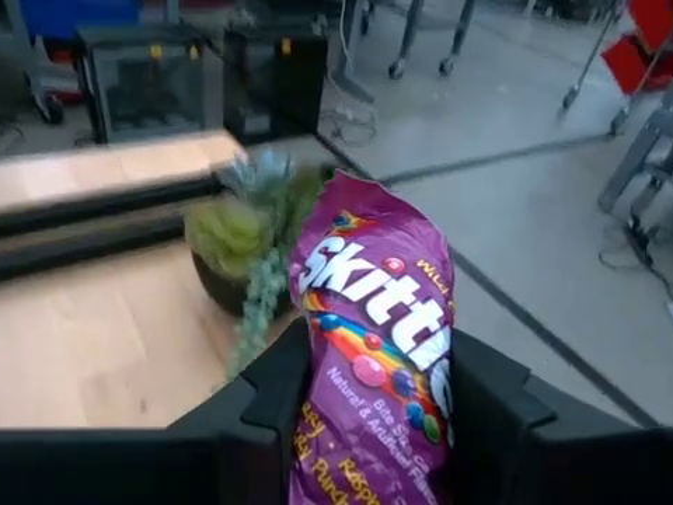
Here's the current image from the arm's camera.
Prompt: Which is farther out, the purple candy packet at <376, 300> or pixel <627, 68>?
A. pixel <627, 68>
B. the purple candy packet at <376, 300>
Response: A

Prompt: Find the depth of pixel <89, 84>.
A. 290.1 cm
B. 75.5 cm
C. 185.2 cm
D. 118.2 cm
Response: C

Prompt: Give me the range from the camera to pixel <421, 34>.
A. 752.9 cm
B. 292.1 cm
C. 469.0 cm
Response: C

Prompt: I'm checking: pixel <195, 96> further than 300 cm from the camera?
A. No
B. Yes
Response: A

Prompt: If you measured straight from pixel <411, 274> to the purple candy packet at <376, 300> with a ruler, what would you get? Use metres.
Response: 0.012 m

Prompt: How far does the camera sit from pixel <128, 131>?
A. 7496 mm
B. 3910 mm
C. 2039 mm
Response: C

